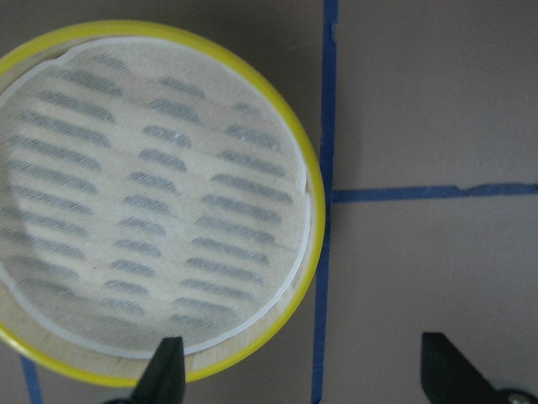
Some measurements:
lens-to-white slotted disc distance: 245 mm
